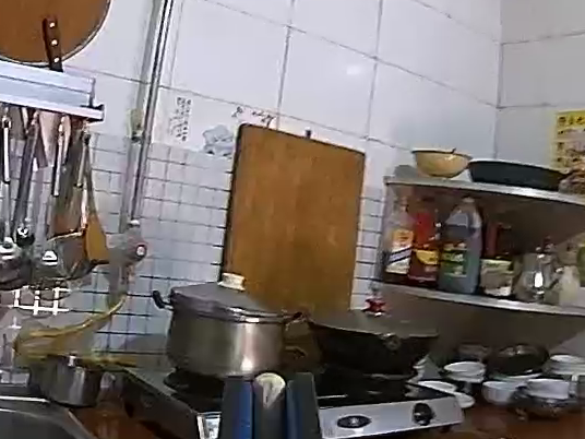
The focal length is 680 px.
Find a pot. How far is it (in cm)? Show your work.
Location: (222, 331)
Edges: (167, 342), (289, 313)
Apparent span = sqrt((289 - 167)**2 + (342 - 313)**2) = 125 px
Real span ~ 25.0 cm
Distance = focal length * real span / apparent span = 680 * 25.0 / 125 = 136.0 cm
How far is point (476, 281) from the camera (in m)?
1.941
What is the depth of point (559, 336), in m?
2.014
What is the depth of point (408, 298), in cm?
204.7
